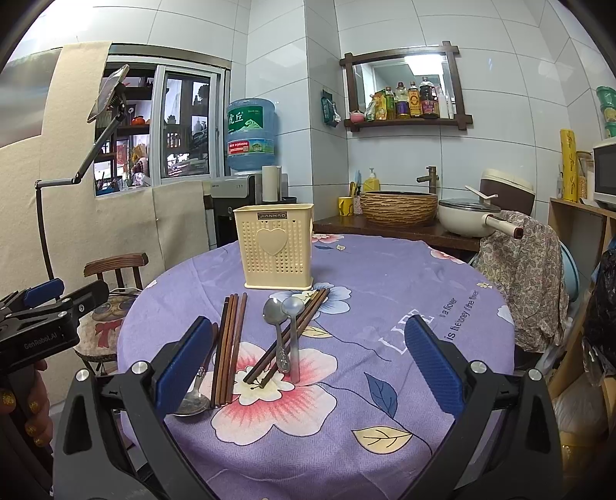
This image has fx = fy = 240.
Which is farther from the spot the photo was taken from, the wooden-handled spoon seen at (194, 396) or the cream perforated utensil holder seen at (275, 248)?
the cream perforated utensil holder
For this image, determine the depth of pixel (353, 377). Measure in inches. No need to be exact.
9 in
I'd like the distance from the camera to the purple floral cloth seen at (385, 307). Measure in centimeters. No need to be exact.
36 cm
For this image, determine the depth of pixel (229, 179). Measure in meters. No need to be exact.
1.09 m
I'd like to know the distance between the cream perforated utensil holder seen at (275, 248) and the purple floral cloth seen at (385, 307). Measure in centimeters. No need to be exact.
22 cm
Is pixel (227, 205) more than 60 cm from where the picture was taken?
yes
